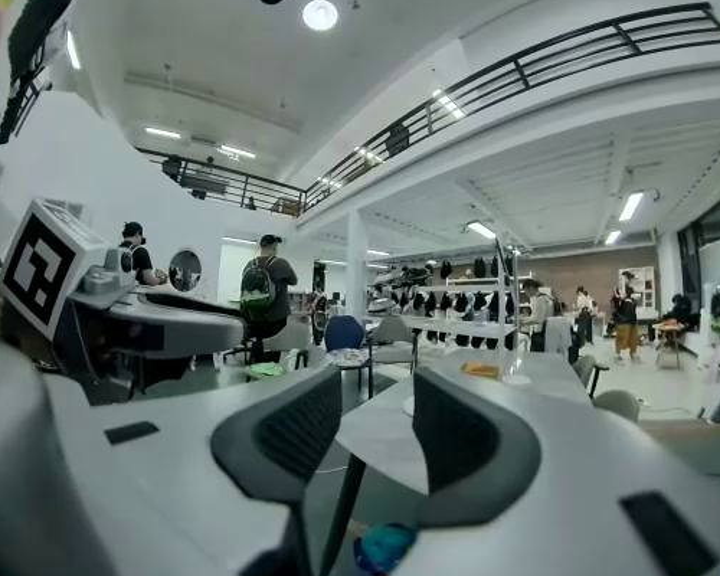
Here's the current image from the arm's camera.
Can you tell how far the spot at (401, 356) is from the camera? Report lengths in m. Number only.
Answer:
2.10
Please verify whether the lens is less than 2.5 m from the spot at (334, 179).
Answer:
no
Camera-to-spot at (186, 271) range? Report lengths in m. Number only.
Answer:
2.49
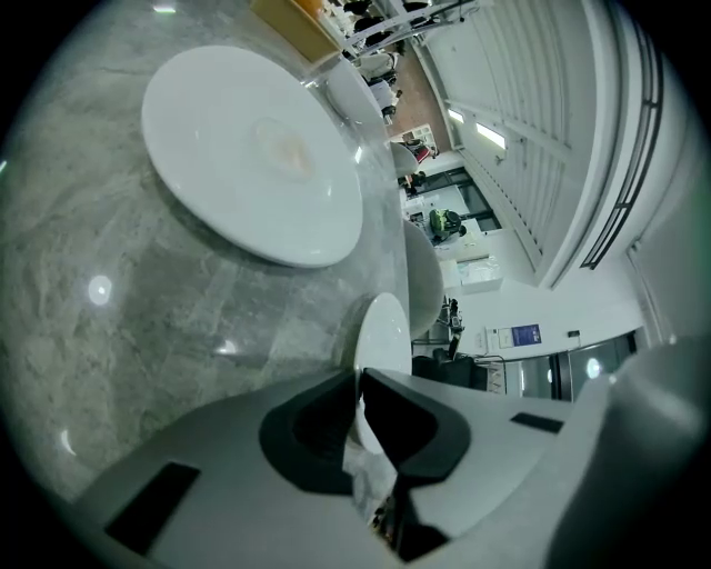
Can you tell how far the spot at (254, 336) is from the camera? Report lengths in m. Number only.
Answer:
0.06
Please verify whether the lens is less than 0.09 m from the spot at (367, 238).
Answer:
no
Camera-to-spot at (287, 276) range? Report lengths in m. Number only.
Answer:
0.08
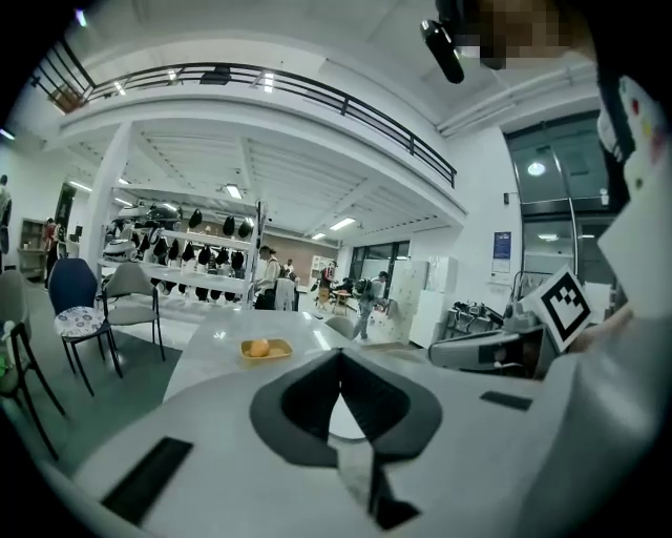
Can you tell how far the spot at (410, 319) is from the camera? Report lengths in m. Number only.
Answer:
2.86
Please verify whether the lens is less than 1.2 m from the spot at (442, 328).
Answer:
no
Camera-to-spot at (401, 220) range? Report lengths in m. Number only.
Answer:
3.63
